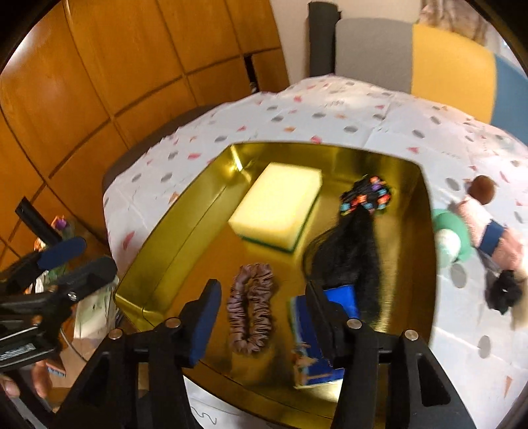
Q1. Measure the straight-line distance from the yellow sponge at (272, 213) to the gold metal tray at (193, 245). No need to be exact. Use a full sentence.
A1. A straight line from the yellow sponge at (272, 213) to the gold metal tray at (193, 245) would be 12 cm long.

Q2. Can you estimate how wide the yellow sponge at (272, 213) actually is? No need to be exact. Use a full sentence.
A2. The yellow sponge at (272, 213) is approximately 7 cm in width.

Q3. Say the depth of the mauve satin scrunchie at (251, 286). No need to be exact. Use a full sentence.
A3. The z-distance from the camera to the mauve satin scrunchie at (251, 286) is 18 cm.

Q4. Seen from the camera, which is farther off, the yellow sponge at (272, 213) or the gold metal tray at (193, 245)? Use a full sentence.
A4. Checking the yellow sponge at (272, 213) against the gold metal tray at (193, 245), the farther from the camera turns out to be the gold metal tray.

